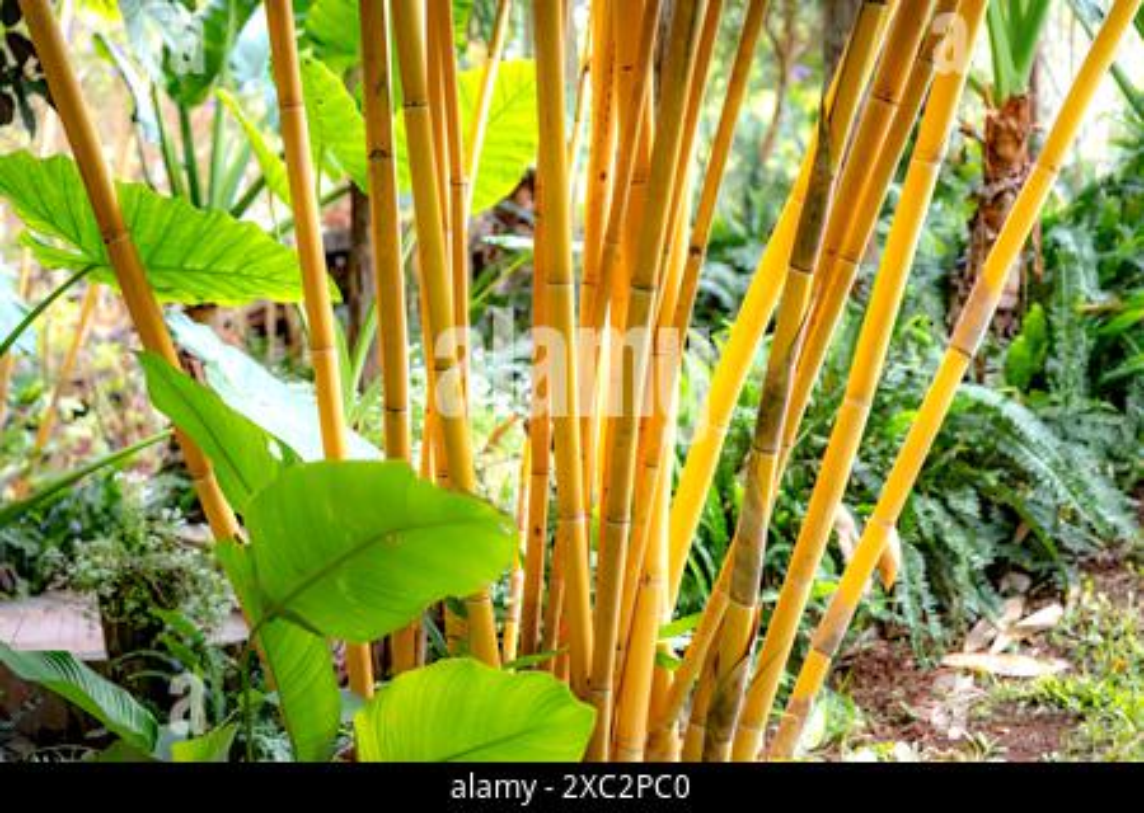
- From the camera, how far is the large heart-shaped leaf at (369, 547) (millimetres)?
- ~2745 millimetres.
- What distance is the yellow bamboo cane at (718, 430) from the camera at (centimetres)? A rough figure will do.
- ~311 centimetres.
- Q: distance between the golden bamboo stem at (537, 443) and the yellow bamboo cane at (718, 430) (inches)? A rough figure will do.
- ~11 inches.
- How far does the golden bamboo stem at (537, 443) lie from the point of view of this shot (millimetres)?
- ~3129 millimetres.
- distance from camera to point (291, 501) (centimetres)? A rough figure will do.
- ~273 centimetres.
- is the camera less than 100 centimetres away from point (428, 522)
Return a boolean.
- False
